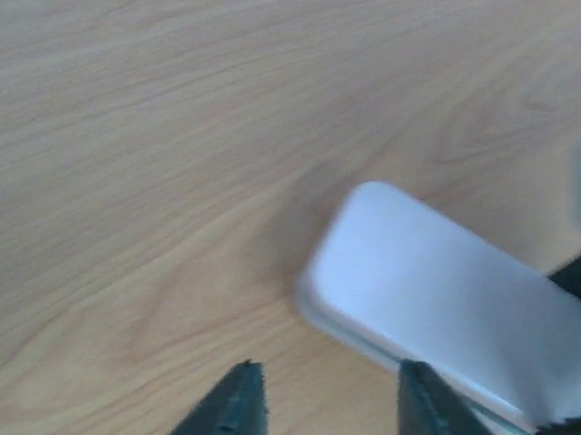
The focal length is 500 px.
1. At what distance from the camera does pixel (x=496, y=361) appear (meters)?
The camera is 0.21 m from pixel (x=496, y=361).
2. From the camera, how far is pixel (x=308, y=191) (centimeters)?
The camera is 26 cm from pixel (x=308, y=191).
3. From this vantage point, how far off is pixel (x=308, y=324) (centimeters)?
23 cm from the camera.
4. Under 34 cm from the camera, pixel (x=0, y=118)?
Yes
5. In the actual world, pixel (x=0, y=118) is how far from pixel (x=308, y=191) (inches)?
Straight line: 6 in.
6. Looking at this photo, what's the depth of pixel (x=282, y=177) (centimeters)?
About 26 cm.
